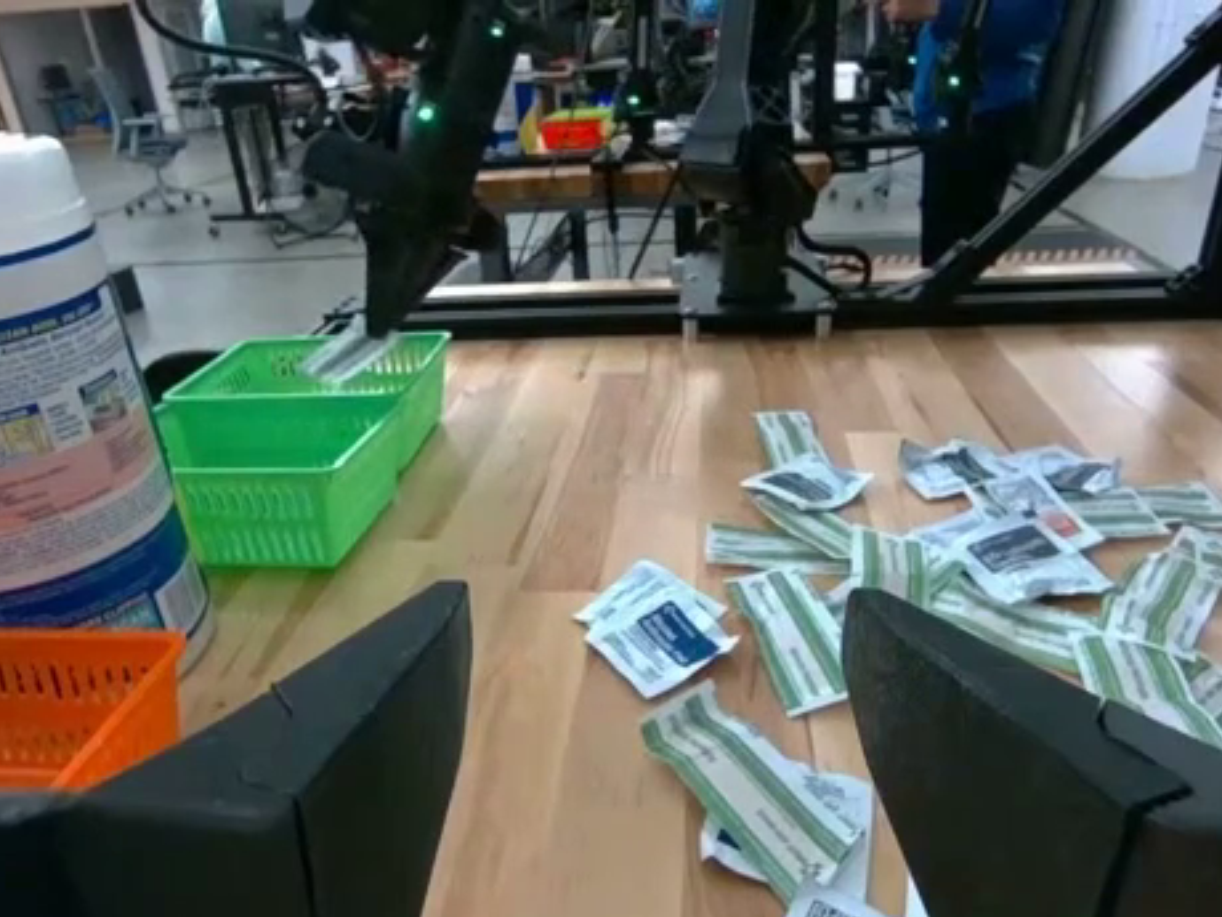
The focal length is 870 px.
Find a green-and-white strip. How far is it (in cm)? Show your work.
Pixel: (723, 758)
Endpoints: (665, 708), (832, 875)
Size in pixels = sqrt((832 - 665)**2 + (875 - 708)**2) = 236 px
True size ~ 8.5 cm
Distance from the camera = focal length * true size / size in pixels = 870 * 8.5 / 236 = 31.3 cm
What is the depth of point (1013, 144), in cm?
183.0
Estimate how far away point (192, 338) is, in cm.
320.5
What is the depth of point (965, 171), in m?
1.894
